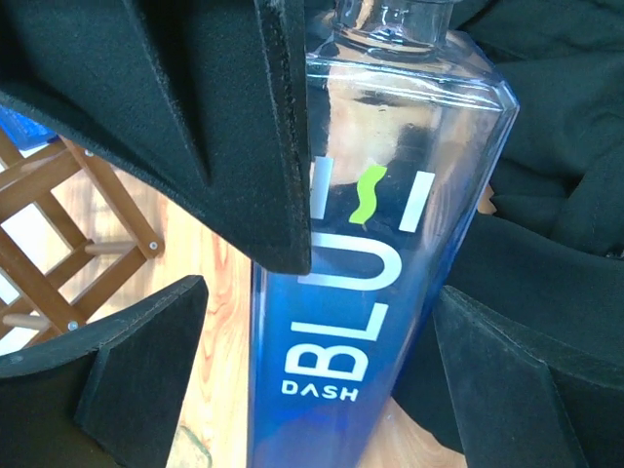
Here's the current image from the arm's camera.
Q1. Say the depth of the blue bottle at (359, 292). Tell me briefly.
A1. Relative to the camera, the blue bottle at (359, 292) sits at a depth of 13 centimeters.

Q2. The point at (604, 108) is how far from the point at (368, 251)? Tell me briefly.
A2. Measured in 3D, the distance from the point at (368, 251) to the point at (604, 108) is 16 centimeters.

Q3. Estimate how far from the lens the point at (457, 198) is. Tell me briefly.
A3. From where the picture was taken, the point at (457, 198) is about 11 centimeters away.

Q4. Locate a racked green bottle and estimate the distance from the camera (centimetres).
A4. I can't tell, because I don't see any racked green bottle.

